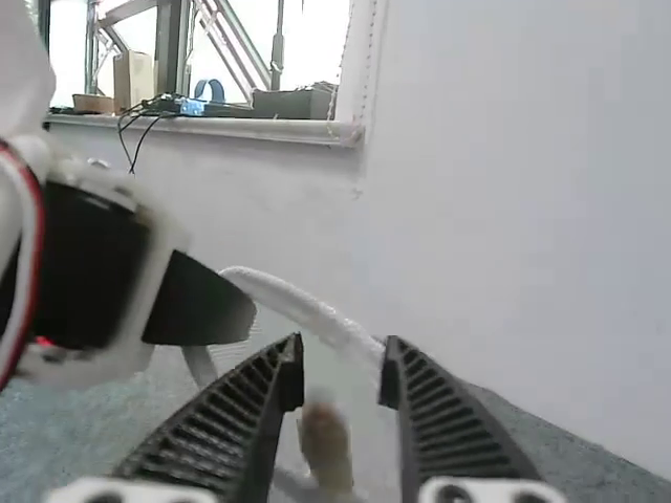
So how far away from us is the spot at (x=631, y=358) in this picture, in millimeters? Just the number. 363
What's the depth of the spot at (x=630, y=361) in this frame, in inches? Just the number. 14.3
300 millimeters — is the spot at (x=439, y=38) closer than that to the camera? no
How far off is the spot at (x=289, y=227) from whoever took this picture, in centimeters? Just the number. 74.0
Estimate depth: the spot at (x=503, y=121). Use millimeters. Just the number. 494
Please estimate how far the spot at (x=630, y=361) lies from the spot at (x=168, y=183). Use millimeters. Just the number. 939
